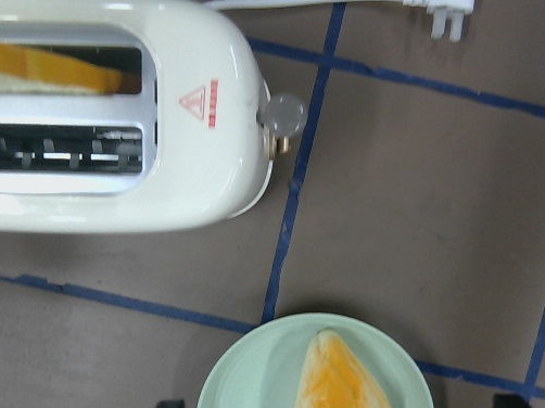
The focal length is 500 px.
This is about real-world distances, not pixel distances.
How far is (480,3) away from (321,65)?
0.459ft

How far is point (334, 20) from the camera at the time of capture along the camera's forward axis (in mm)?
414

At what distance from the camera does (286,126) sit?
0.915 ft

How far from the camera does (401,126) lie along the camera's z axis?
0.416 m

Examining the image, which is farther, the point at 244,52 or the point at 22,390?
the point at 22,390

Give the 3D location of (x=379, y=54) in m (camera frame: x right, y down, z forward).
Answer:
(0.088, -0.123, 0.414)

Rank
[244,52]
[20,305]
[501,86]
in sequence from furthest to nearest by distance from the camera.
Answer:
1. [20,305]
2. [501,86]
3. [244,52]

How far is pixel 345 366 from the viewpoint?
0.393 metres

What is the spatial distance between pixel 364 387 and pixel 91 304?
0.784 ft

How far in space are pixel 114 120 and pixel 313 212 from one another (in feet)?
0.650

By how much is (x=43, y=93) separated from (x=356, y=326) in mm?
280

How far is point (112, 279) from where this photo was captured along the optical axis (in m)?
0.433

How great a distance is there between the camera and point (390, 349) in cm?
40.7

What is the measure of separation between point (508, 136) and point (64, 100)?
338mm

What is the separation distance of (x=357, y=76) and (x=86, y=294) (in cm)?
29.3

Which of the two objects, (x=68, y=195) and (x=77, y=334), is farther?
(x=77, y=334)

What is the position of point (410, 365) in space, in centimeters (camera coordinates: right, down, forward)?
(11.4, 13.3, 40.3)

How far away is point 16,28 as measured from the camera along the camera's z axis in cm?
26.9

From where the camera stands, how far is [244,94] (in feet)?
0.865

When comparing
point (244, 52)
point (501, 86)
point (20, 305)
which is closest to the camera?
point (244, 52)

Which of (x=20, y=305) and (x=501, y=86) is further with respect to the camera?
(x=20, y=305)

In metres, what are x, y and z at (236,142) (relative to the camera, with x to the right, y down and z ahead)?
(-0.019, -0.032, 0.266)

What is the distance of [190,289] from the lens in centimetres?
43.0
